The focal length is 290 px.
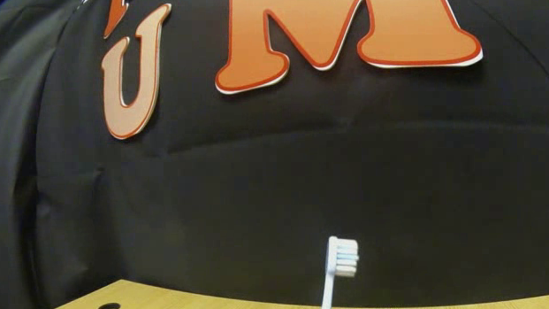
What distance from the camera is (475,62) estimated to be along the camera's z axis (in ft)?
0.85

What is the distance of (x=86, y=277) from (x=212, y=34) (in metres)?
0.72

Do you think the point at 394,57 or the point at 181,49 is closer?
the point at 394,57

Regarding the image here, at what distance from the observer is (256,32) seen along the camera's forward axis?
387 millimetres

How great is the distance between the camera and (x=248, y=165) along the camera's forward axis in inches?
16.46

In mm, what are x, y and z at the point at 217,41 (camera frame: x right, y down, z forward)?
(-98, -213, 422)

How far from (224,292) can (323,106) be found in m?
0.41

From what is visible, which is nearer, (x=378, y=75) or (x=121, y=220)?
(x=378, y=75)

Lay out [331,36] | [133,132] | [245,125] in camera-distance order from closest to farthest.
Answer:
[331,36] < [245,125] < [133,132]

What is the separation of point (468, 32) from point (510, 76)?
3.10 inches

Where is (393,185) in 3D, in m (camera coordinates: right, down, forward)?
(0.148, 0.040, 0.329)

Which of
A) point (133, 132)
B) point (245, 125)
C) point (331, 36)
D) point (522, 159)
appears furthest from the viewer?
point (133, 132)

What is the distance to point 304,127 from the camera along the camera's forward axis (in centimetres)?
37.4

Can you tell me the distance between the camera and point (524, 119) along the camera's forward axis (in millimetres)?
241

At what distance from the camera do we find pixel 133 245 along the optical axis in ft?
1.89

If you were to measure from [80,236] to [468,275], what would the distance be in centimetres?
86.9

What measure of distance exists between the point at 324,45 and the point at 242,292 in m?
0.47

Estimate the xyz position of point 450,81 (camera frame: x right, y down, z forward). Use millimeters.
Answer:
(198, -113, 281)

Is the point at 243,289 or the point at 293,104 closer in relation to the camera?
the point at 293,104

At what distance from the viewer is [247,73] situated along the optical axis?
401 millimetres

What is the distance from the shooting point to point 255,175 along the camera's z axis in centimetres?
41.5

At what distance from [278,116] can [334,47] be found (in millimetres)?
130

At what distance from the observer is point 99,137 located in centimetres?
59.7
